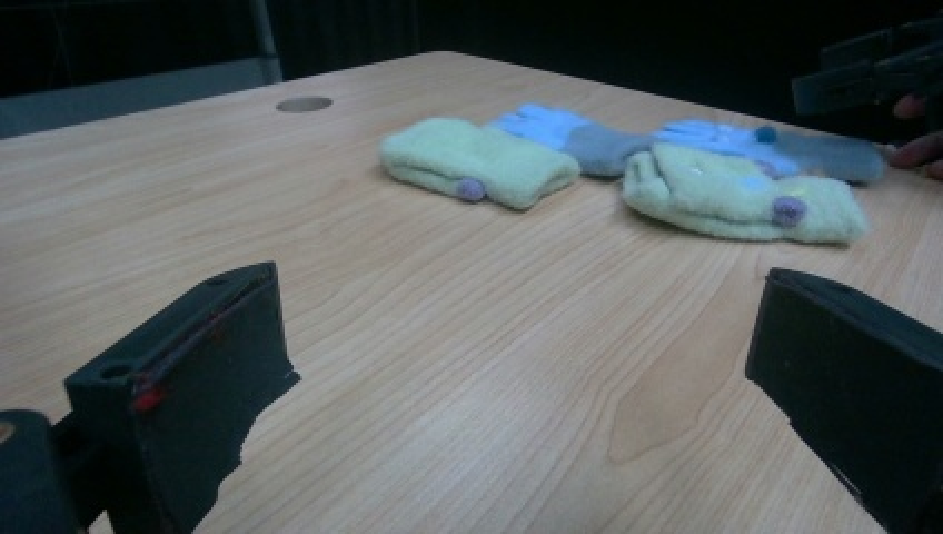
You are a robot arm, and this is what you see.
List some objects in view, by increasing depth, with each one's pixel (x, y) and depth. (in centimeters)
1. light green fuzzy sock: [697, 190]; 24.3 cm
2. light green fuzzy sock: [452, 156]; 28.7 cm

